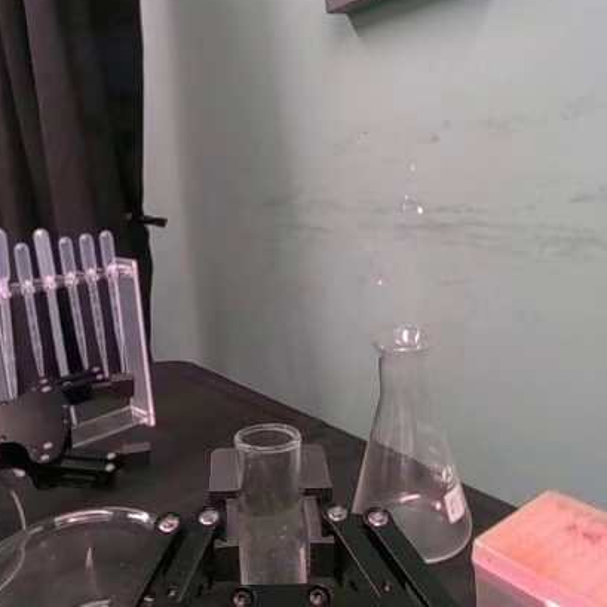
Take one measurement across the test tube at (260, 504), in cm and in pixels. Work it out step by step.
Actual size ≈ 1.7 cm
Opposite edges: (238, 505), (303, 503)
Apparent size = √((303 − 238)² + (505 − 503)²) = 65 px
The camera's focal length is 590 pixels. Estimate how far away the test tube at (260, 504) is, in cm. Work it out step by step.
Distance from the camera = focal length × actual size ÷ apparent size = 590 × 1.7 ÷ 65 = 15.4 cm
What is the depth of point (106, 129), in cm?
100.3
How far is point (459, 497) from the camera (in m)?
0.402
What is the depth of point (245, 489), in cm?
14.8
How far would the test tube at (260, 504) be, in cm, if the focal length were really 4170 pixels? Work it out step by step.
Distance from the camera = focal length × actual size ÷ apparent size = 4170 × 1.7 ÷ 65 = 109.1 cm
